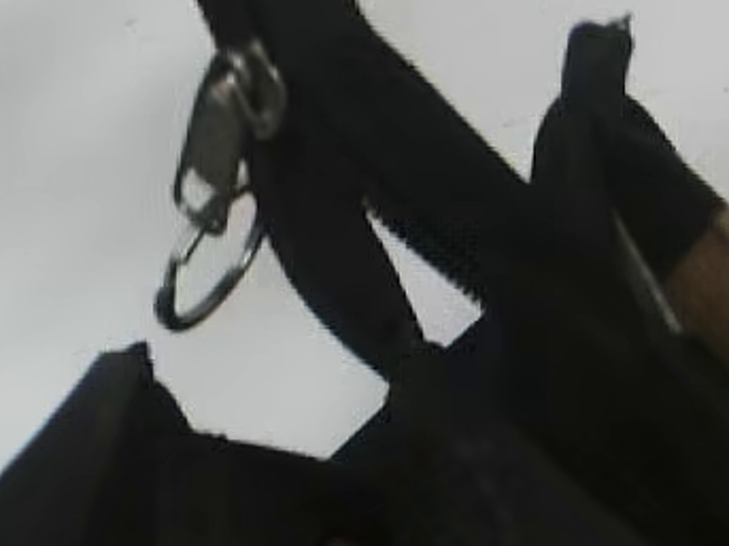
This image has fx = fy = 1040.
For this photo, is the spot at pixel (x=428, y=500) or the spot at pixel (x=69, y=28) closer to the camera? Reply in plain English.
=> I'd say the spot at pixel (x=428, y=500).
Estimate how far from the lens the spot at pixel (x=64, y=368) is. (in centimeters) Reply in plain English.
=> The spot at pixel (x=64, y=368) sits about 35.4 centimetres away.
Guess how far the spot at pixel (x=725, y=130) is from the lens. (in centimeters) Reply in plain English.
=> 36.8 centimetres or so.
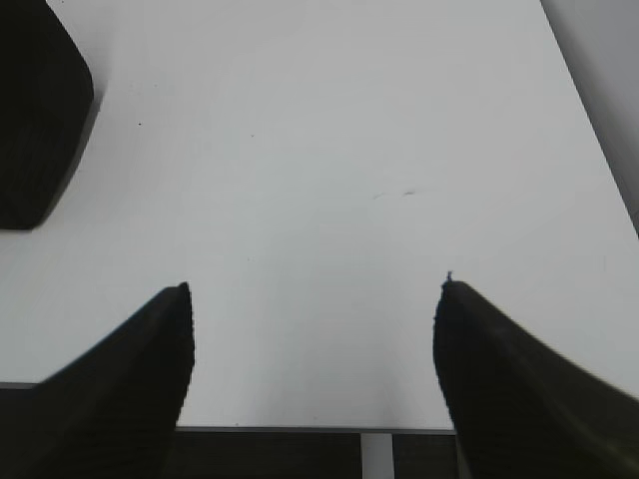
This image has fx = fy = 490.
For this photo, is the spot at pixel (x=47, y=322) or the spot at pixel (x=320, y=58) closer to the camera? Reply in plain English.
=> I'd say the spot at pixel (x=47, y=322).
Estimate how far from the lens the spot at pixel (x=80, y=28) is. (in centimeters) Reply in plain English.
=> The spot at pixel (x=80, y=28) sits about 49.4 centimetres away.
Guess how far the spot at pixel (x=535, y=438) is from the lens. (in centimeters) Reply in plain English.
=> 7.4 centimetres or so.
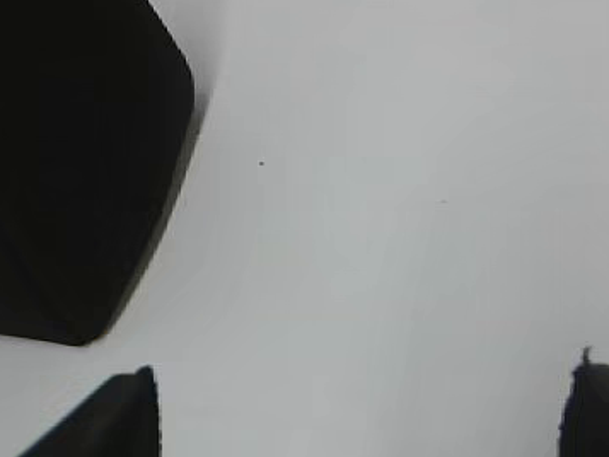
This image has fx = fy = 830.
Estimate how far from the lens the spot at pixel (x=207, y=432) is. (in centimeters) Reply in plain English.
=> The spot at pixel (x=207, y=432) sits about 38.2 centimetres away.
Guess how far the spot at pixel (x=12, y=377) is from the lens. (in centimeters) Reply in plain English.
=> 40.6 centimetres or so.
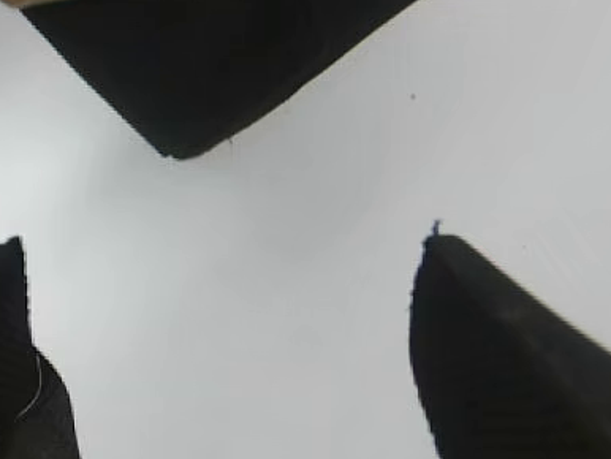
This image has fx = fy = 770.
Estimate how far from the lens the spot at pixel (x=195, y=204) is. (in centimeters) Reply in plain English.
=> The spot at pixel (x=195, y=204) sits about 38.3 centimetres away.
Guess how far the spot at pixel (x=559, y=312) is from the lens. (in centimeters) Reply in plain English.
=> 42.8 centimetres or so.
